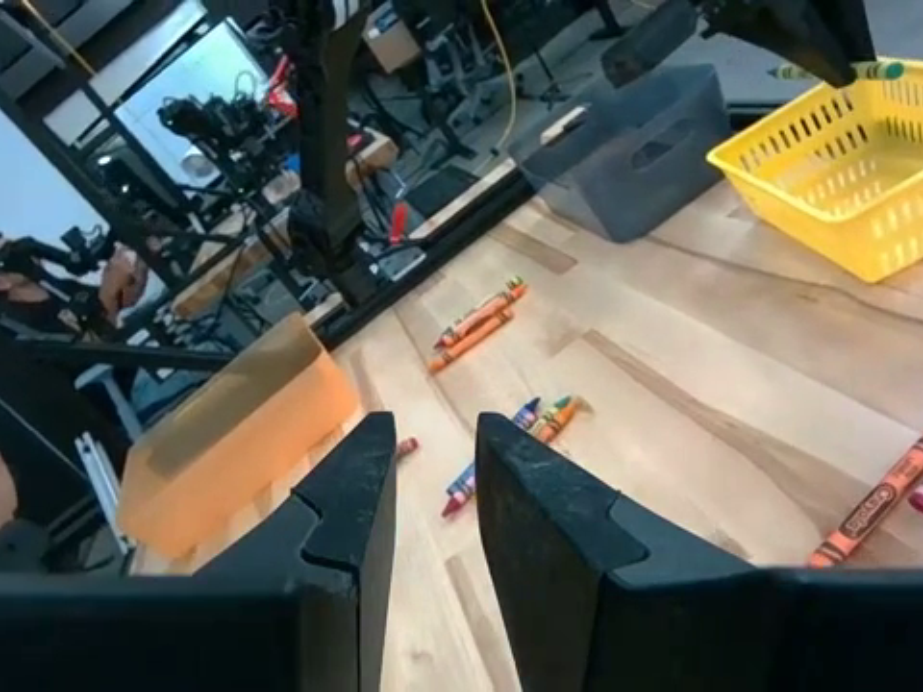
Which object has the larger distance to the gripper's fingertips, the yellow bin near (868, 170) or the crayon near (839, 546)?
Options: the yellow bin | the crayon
the yellow bin
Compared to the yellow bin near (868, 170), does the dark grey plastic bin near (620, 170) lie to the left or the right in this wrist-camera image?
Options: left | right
left
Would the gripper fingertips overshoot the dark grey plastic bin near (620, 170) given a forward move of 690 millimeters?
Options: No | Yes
Yes
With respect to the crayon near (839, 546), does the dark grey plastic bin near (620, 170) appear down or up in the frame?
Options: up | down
up
